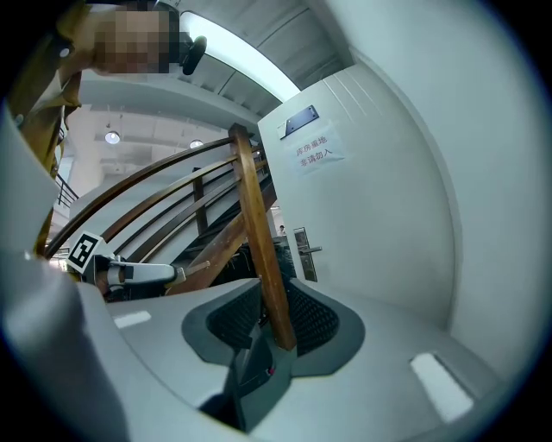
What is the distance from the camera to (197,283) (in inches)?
28.83

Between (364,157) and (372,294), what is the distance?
2.245 ft

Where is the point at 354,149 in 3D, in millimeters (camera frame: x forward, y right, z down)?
(543, 388, -339)

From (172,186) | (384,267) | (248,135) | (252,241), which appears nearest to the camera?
(384,267)

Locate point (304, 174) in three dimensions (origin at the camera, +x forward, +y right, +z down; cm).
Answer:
(70.3, 16.0, -24.5)

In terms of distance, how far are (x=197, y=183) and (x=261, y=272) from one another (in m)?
1.94

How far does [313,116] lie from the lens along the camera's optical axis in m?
0.64

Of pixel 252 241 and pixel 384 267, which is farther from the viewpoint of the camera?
pixel 252 241

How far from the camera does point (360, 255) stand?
557 mm

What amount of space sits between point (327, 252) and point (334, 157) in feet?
1.64

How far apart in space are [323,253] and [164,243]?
6.835ft

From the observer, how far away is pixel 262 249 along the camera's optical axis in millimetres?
1020

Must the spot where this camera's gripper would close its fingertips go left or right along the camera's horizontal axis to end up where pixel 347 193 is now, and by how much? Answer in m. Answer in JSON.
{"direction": "right", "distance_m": 0.353}

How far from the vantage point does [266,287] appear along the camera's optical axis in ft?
3.29

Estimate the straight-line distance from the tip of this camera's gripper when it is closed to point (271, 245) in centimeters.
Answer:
100.3

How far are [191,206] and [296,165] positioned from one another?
2.284ft

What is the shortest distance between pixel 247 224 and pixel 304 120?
2.866 ft

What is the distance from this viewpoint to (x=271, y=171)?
32.72 inches

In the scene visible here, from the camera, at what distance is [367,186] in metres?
0.53

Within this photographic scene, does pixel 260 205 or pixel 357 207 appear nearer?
pixel 357 207

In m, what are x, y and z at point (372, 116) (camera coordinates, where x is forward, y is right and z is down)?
(0.465, 0.483, -0.516)

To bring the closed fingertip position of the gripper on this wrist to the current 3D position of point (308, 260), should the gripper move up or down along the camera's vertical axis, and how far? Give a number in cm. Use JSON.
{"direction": "down", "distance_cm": 18.6}

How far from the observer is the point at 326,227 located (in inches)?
25.71

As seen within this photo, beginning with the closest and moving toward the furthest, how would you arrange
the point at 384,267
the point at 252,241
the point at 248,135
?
the point at 384,267 < the point at 252,241 < the point at 248,135

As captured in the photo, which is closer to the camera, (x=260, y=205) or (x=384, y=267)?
(x=384, y=267)

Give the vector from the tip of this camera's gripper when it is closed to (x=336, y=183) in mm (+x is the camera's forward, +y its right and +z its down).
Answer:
(503, 311, -229)

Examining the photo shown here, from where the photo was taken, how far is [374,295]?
0.51 metres
